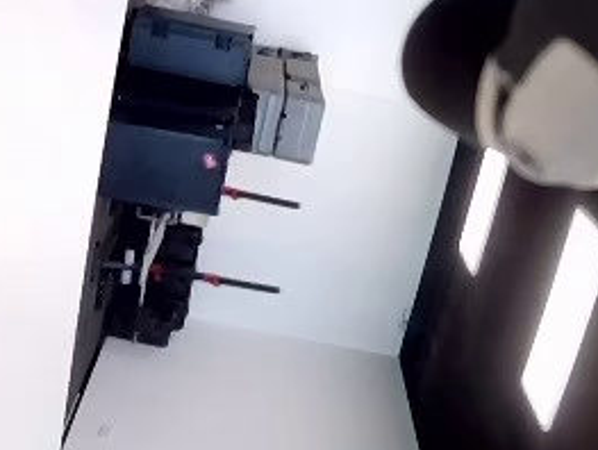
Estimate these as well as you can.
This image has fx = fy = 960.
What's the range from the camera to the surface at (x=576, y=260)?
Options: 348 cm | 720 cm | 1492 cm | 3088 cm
348 cm

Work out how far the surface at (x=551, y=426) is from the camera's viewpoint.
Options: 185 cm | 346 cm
346 cm

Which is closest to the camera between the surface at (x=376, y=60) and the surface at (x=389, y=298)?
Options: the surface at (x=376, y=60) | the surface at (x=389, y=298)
the surface at (x=376, y=60)

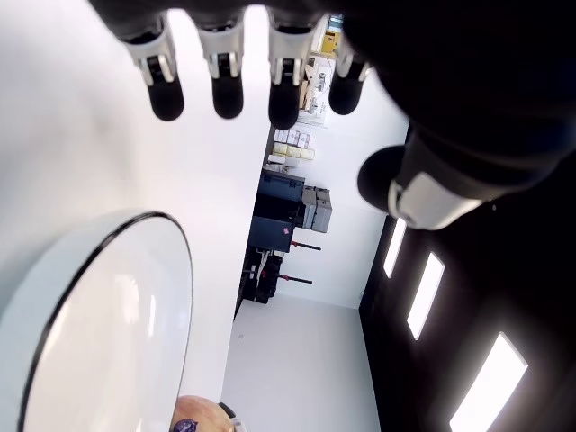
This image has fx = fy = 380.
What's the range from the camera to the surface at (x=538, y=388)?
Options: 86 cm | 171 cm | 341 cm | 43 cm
171 cm

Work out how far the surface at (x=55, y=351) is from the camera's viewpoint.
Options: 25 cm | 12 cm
12 cm

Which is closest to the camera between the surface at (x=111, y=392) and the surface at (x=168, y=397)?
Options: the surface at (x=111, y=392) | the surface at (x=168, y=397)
the surface at (x=111, y=392)

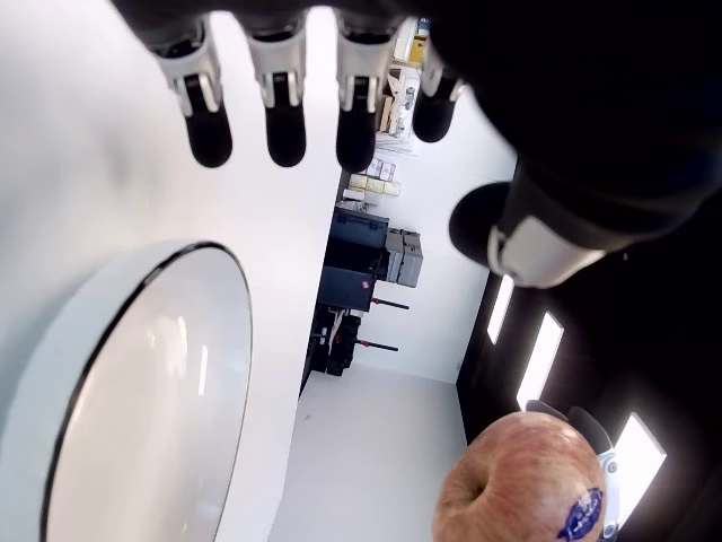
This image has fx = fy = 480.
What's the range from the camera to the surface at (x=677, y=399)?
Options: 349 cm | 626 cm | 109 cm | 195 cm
195 cm

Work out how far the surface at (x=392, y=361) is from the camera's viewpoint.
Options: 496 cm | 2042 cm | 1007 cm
496 cm

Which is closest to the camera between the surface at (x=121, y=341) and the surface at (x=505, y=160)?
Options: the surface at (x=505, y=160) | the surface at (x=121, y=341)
the surface at (x=121, y=341)

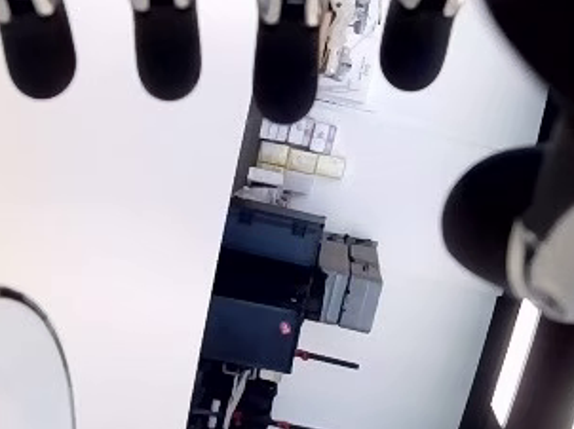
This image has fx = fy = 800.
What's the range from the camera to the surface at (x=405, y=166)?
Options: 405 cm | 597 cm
405 cm

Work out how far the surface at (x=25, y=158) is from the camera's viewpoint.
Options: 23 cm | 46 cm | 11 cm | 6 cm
23 cm

